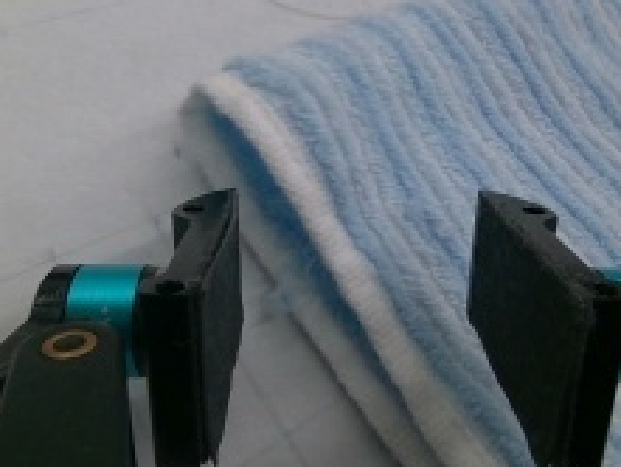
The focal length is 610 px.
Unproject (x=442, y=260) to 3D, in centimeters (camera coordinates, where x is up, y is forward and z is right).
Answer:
(-0.5, 11.2, 2.4)

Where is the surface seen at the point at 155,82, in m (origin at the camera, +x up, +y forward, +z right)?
(0.034, 0.134, -0.035)

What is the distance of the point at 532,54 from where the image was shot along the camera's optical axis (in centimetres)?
17.1

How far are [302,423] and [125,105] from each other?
0.075 meters

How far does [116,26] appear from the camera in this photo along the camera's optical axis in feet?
0.457

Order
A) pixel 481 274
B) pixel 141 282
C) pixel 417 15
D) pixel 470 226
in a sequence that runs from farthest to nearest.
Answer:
pixel 417 15 → pixel 470 226 → pixel 481 274 → pixel 141 282

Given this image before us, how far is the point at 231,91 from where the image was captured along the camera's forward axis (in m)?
0.120

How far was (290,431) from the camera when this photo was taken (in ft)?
0.342

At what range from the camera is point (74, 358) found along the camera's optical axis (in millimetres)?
63

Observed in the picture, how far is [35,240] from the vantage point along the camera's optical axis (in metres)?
0.108

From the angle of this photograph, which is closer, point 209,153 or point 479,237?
point 479,237

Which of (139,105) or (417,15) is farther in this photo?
(417,15)

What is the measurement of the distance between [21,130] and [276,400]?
72mm

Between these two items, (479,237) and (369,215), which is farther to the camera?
(369,215)

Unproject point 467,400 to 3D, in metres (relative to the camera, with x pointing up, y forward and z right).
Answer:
(-0.028, 0.103, 0.026)

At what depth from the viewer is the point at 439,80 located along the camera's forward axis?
0.151 metres

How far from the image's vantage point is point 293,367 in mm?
110

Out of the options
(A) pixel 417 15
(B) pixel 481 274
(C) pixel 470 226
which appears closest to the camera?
(B) pixel 481 274

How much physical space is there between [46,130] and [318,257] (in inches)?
2.36

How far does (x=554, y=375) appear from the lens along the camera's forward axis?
0.075 metres

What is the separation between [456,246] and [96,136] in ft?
0.245

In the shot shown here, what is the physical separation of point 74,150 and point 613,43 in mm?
165
